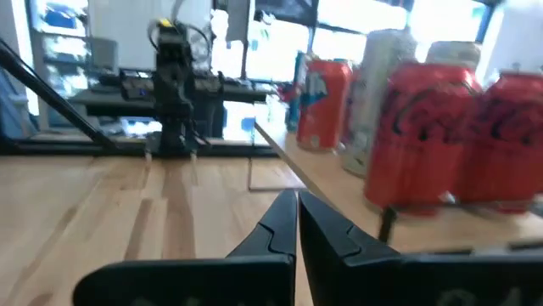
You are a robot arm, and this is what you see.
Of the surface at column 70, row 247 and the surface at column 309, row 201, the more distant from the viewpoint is the surface at column 70, row 247.
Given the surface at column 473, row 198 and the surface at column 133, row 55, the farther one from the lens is the surface at column 133, row 55.
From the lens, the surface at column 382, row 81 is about 27 centimeters away.
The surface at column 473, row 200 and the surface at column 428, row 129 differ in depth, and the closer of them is the surface at column 428, row 129.
